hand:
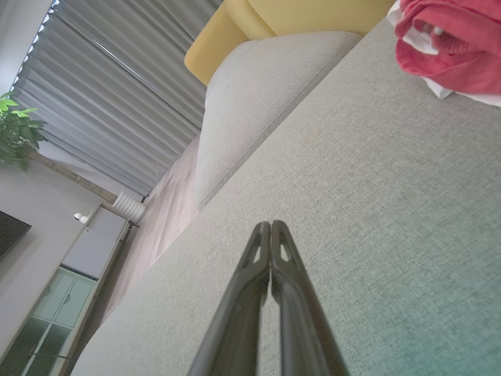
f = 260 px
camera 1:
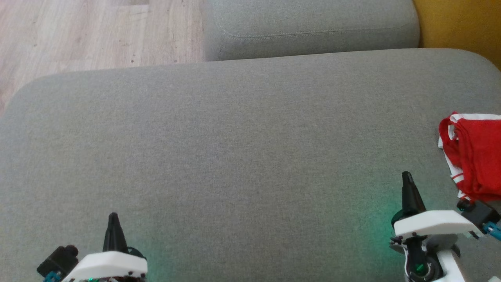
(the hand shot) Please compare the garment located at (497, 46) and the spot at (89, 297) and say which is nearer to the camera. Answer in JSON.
{"answer": "garment located at (497, 46)"}
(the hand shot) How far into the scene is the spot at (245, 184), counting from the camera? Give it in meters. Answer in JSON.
{"answer_m": 0.35}
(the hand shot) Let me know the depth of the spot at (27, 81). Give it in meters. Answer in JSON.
{"answer_m": 3.14}
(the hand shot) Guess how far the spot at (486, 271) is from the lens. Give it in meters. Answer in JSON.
{"answer_m": 0.10}
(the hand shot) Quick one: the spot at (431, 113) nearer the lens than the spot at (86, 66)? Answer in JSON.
{"answer": true}
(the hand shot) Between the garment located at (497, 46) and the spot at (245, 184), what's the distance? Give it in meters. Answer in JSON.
{"answer_m": 0.27}
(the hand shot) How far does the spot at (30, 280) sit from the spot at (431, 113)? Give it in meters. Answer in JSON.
{"answer_m": 2.97}
